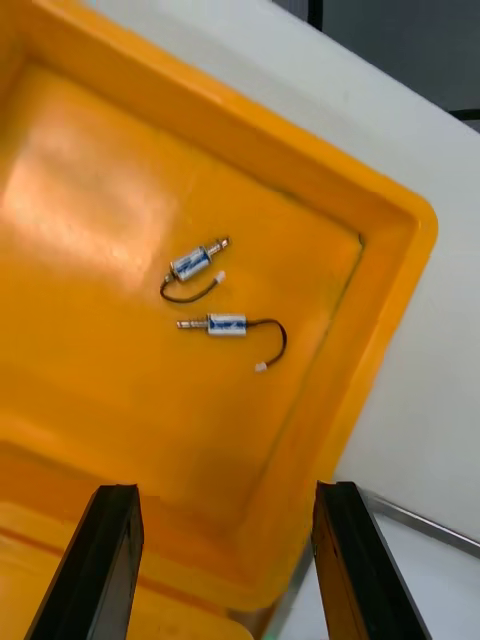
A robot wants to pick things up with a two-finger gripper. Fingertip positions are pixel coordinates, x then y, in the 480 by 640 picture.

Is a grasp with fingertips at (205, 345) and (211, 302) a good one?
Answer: Yes

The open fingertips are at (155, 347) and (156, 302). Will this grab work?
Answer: No

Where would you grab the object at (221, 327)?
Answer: [[209, 346], [210, 302]]

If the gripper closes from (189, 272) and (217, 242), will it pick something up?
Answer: No

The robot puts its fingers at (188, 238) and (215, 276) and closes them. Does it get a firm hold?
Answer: Yes

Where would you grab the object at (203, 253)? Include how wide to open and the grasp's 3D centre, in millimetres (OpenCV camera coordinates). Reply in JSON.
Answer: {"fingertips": [[189, 238], [214, 276]], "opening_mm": 36, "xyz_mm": [-22, -42, 312]}

